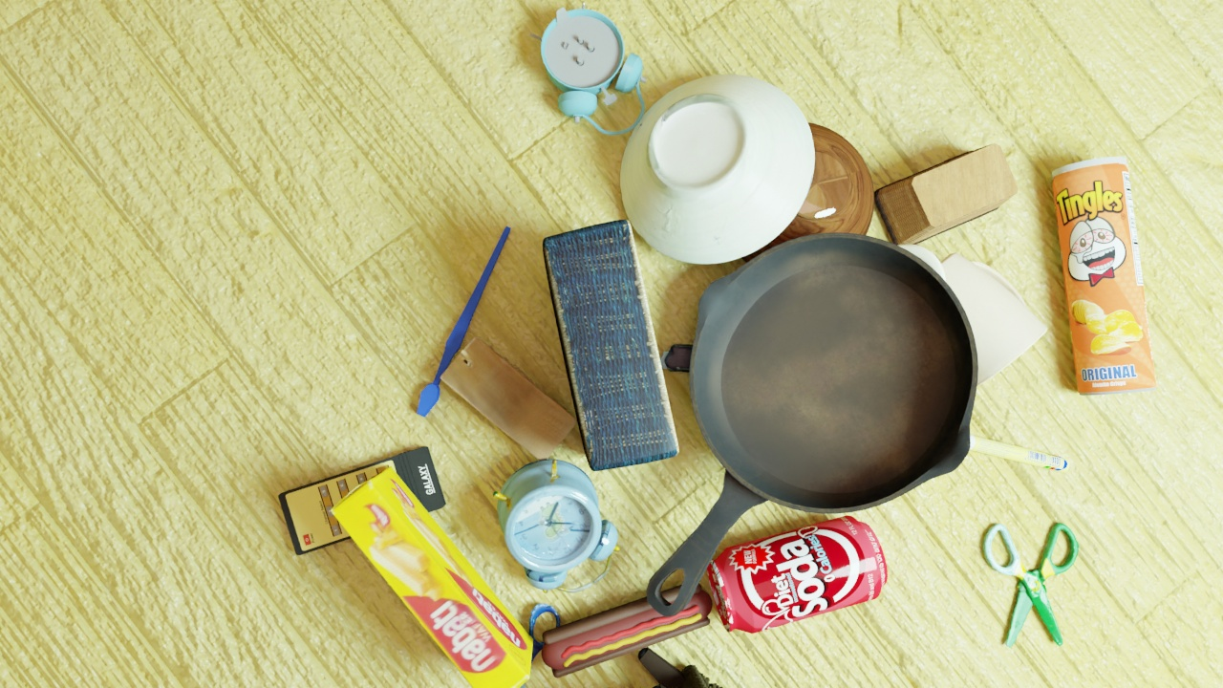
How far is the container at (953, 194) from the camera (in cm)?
80.0
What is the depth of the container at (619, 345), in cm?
72.5
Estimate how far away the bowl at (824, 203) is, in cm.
78.5
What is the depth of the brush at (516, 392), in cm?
76.9
